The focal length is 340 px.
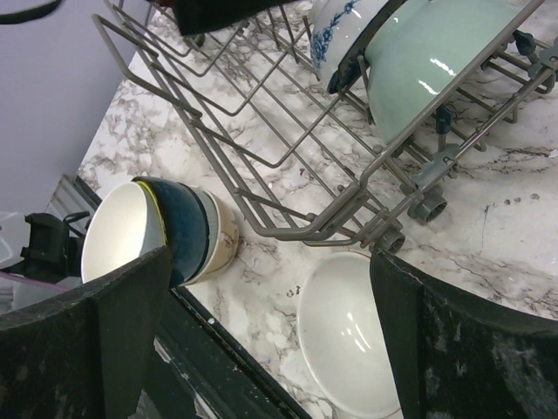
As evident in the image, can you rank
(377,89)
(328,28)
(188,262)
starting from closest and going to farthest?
(377,89) < (328,28) < (188,262)

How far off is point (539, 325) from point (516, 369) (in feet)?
0.054

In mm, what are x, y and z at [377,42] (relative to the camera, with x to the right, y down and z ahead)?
(66, -118, 236)

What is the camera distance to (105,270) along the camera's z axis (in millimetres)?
363

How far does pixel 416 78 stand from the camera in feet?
0.687

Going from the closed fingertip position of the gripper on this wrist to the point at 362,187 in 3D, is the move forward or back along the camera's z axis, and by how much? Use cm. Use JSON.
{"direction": "forward", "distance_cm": 4.5}

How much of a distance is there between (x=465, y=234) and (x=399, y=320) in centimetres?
22.0

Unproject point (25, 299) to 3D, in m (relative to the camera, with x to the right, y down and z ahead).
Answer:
(-0.527, 0.181, 0.694)

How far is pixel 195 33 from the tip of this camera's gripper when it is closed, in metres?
0.120

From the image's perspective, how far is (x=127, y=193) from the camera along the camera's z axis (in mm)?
354

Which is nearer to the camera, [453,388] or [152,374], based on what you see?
[453,388]

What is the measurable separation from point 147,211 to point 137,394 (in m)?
0.215

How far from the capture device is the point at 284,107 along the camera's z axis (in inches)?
16.74

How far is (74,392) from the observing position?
8.2cm

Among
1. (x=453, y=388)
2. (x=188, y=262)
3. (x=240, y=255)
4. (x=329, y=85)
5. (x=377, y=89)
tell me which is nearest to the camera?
(x=453, y=388)

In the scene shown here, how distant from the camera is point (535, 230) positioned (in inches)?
10.52

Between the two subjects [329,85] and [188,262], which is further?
[188,262]

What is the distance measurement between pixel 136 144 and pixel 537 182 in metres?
0.590

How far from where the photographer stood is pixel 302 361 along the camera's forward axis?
34.8 cm

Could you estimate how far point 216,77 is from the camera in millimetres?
533

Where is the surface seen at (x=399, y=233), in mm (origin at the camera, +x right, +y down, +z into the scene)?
(104, 19, 300)

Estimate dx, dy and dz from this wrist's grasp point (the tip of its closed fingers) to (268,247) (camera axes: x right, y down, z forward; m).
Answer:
(-0.009, 0.022, 0.255)

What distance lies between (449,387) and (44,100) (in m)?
0.809

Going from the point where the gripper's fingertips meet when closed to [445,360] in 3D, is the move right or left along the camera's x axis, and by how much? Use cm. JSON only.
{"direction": "right", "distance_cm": 4.5}

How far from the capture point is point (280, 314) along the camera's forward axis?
37.5cm

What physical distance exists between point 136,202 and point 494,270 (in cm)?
34.0

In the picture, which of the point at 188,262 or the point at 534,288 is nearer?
the point at 534,288
